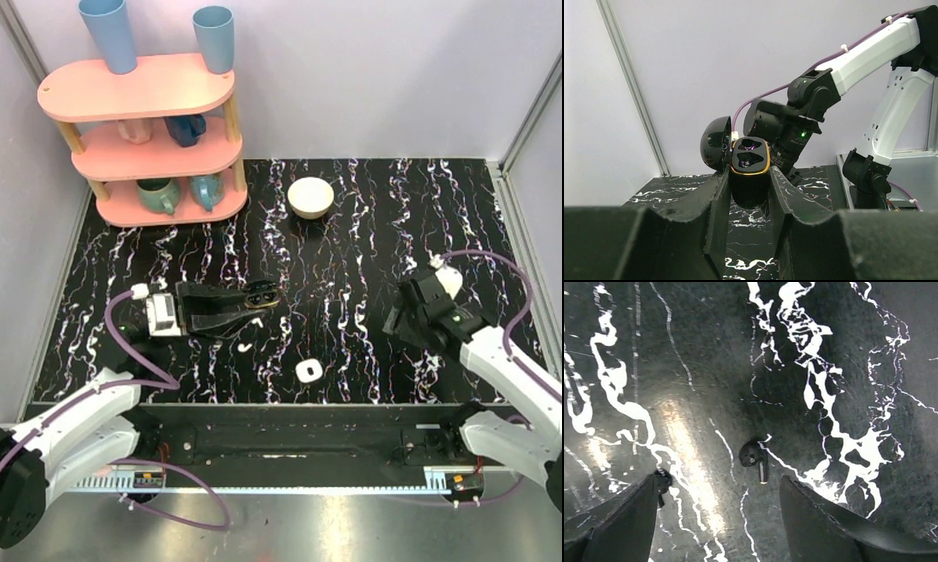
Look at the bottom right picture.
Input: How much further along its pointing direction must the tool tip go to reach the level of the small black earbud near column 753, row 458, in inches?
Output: 2.0 in
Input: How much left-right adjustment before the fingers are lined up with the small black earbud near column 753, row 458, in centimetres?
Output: 2.5 cm to the right
